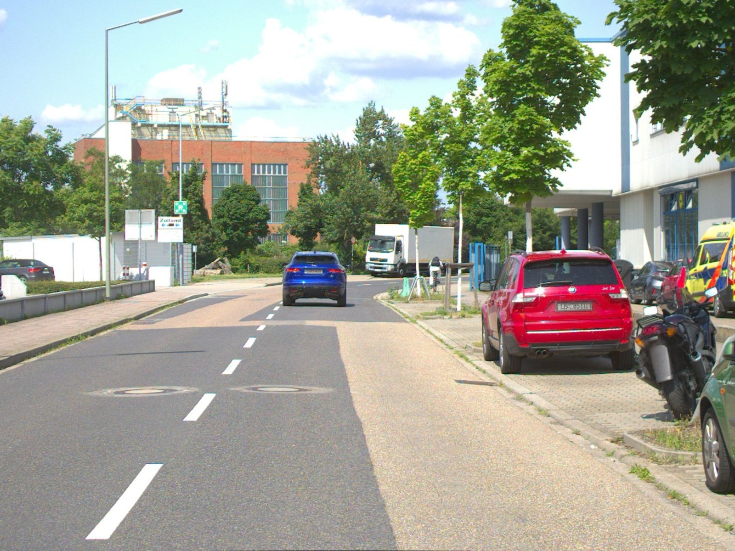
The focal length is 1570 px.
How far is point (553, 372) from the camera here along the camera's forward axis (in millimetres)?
22441

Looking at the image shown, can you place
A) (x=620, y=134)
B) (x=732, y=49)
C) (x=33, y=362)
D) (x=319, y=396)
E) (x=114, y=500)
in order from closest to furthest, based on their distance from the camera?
(x=114, y=500) → (x=732, y=49) → (x=319, y=396) → (x=33, y=362) → (x=620, y=134)

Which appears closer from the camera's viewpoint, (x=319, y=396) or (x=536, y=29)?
(x=319, y=396)

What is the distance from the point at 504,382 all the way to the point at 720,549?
1245 centimetres

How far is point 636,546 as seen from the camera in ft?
28.4

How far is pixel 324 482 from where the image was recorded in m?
10.7

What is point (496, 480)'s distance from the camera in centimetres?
1120

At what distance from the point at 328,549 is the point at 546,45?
732 inches

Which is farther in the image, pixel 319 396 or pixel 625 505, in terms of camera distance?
pixel 319 396

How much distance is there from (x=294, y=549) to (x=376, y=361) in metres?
15.9

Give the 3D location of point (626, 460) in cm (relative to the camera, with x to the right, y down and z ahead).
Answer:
(206, 146, 1254)

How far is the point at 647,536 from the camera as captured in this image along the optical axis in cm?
902

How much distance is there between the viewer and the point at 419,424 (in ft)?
49.8

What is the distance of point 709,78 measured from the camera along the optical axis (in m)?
12.3

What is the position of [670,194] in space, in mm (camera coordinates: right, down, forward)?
(11334, -3013, 59083)

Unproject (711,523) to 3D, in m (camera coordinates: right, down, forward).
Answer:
(2.10, 1.50, 9.65)

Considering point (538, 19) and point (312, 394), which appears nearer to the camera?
point (312, 394)

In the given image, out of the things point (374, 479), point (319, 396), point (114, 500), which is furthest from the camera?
point (319, 396)

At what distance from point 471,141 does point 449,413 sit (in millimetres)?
23671

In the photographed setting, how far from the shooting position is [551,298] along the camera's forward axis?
21319 mm

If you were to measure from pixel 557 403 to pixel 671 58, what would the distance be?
247 inches

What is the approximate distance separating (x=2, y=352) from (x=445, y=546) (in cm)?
1806

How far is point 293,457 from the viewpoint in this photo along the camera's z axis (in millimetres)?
12202
